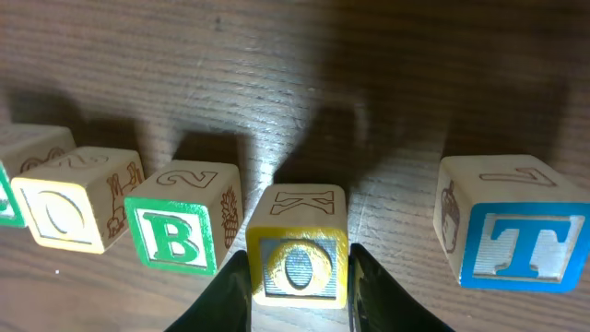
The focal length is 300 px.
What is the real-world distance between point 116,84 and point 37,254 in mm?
120

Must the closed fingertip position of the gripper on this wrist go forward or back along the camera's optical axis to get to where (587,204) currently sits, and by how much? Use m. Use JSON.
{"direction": "back", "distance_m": 0.021}

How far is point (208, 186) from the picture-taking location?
103 mm

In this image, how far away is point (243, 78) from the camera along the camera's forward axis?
0.106m

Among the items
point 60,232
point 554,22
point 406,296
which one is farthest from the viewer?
point 60,232

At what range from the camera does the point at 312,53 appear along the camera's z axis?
0.099 meters

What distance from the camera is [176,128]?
0.118 meters

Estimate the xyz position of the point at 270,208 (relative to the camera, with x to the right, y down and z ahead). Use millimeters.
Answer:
(-7, 14, 98)

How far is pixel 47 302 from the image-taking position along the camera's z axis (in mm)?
181

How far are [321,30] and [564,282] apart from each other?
102mm

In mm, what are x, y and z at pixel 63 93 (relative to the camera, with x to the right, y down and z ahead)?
(-93, -29, 120)

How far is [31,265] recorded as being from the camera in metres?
0.169

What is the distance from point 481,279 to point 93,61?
15.2 cm

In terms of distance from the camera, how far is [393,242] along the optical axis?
0.404 ft

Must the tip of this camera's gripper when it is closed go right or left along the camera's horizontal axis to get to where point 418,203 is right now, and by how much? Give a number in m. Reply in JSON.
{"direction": "right", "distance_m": 0.048}

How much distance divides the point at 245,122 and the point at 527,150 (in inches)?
3.87

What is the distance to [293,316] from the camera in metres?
0.151

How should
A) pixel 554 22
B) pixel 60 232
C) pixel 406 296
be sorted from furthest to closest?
pixel 60 232, pixel 554 22, pixel 406 296

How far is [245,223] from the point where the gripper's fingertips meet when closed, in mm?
42

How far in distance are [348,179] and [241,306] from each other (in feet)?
0.197

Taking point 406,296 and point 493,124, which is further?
point 493,124

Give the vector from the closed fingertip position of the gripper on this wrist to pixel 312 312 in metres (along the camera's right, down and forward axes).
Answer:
(0.010, 0.038, 0.053)

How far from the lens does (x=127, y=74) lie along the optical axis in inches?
4.41

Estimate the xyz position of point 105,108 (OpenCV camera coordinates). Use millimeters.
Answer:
(-75, -23, 120)

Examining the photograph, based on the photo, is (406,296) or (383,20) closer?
(406,296)

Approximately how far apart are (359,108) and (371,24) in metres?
0.027

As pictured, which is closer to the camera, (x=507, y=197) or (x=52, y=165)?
(x=507, y=197)
